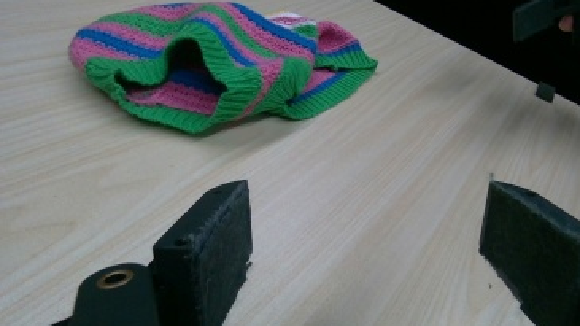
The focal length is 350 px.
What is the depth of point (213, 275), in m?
0.074
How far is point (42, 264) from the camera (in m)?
0.138
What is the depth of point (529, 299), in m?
0.082
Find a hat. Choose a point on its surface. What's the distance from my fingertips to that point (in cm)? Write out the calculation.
Where the fingertips would meet: pixel (366, 204), depth ≈ 11.4 cm
Hat: pixel (215, 62), depth ≈ 20.2 cm
Ahead = object depth − fingertip depth = 20.2 − 11.4 = 8.8 cm
Right of the fingertips ≈ -8.1 cm
Down from the fingertips ≈ -7.7 cm
Distance = √(ahead² + right² + down²) = √(8.8² + (-8.1)² + (-7.7)²) = 14.2 cm
